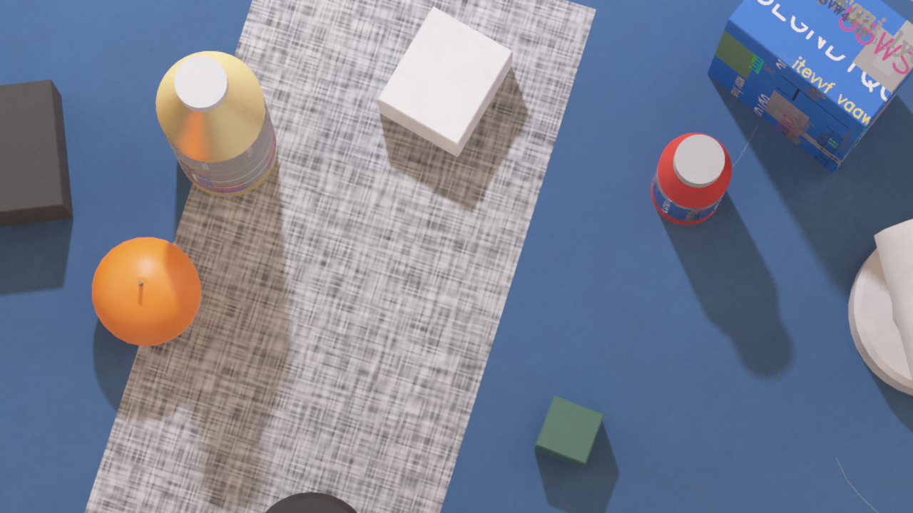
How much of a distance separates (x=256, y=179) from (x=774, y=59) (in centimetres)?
34.0

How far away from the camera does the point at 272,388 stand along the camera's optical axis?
1894 millimetres

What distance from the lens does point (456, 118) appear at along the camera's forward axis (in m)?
1.875

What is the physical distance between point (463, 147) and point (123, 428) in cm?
27.8

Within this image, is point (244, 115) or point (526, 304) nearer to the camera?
point (244, 115)

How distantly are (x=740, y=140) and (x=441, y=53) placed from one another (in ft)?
0.656

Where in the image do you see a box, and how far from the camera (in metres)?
(445, 81), 1.879 metres

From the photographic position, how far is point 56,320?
1.901 m

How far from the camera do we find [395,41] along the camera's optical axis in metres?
1.927

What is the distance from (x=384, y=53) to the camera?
6.319 ft

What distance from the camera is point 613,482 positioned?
6.185 ft

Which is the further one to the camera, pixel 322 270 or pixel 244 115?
pixel 322 270

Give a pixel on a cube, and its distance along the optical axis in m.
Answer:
(568,432), 1.857 m

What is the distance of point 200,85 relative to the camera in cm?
171.7

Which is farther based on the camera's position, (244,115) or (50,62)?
(50,62)

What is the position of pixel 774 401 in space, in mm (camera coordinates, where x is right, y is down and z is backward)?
(199, 91, -1893)

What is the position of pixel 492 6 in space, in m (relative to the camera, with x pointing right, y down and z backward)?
(0.023, -0.160, -1.931)

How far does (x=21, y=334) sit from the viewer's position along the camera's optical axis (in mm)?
1899

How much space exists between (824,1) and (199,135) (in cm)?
37.4
